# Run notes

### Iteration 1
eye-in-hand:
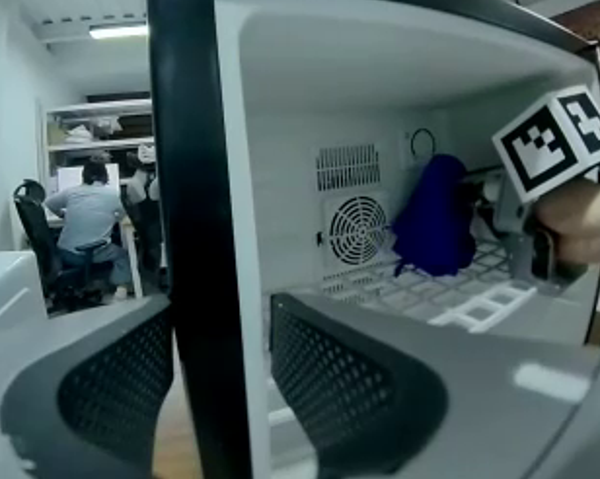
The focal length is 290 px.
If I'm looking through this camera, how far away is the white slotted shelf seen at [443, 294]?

Relative to the camera, the white slotted shelf seen at [443, 294] sits at a depth of 0.325 meters.

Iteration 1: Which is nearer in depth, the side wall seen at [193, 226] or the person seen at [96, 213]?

When the side wall seen at [193, 226] and the person seen at [96, 213] are compared by distance to the camera, the closer is the side wall.


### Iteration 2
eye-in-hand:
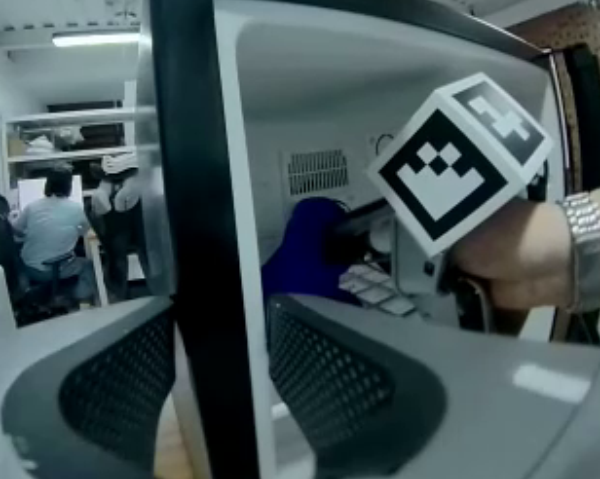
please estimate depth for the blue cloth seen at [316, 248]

The depth of the blue cloth seen at [316, 248] is 0.268 meters.

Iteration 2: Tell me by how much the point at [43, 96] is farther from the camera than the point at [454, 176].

The point at [43, 96] sits deeper in the scene than the point at [454, 176], by 2.386 meters.

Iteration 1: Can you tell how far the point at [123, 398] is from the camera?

The point at [123, 398] has a depth from the camera of 0.076 meters.

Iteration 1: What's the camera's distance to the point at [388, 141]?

From where the picture was taken, the point at [388, 141] is about 0.365 meters away.

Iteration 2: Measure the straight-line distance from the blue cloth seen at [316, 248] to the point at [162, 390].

In the real scene, the blue cloth seen at [316, 248] and the point at [162, 390] are separated by 0.187 meters, point to point.

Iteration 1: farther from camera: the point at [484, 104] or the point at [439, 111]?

Of the pair the point at [484, 104] and the point at [439, 111], the one farther out is the point at [439, 111].

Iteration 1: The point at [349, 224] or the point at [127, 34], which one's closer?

Comparing how far the point at [127, 34] and the point at [349, 224] are from the camera, the nearer is the point at [349, 224].

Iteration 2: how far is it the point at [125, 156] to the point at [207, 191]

The Euclidean distance from the point at [125, 156] to the point at [207, 191] measures 1.698 meters.

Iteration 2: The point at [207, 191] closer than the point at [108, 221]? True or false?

True.

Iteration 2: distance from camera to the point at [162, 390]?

The distance between the lens and the point at [162, 390] is 0.097 meters.

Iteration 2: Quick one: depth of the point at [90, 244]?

The z-distance from the camera to the point at [90, 244] is 1.942 meters.

